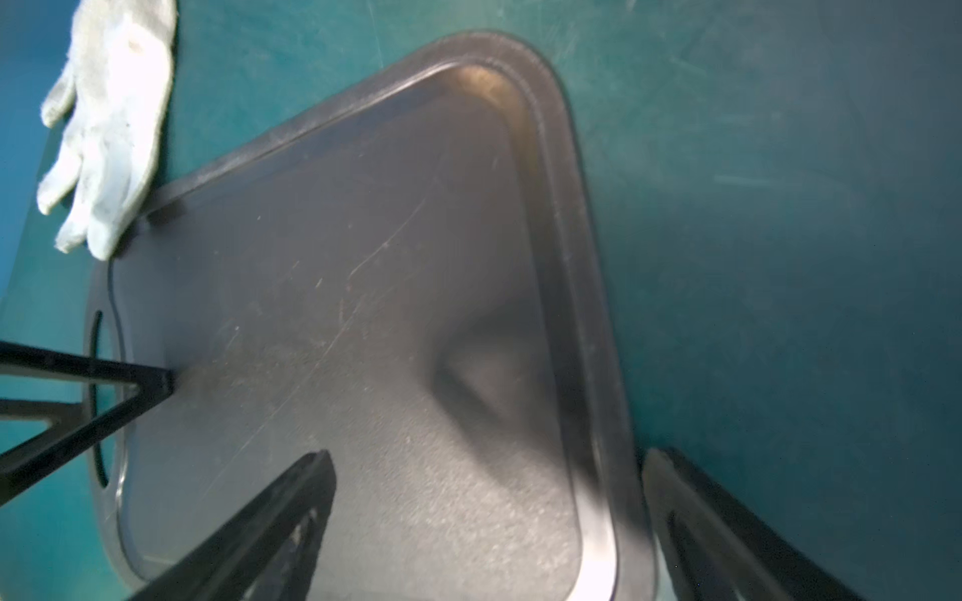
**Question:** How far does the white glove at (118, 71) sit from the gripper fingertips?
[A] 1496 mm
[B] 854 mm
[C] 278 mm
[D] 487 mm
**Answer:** C

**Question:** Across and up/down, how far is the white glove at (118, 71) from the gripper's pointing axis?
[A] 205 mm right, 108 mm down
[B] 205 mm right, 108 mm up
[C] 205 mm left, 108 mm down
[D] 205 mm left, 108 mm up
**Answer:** D

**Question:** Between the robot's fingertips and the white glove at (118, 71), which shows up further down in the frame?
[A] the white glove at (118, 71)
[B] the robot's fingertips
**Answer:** B

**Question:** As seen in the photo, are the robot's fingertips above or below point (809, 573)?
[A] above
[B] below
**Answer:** A

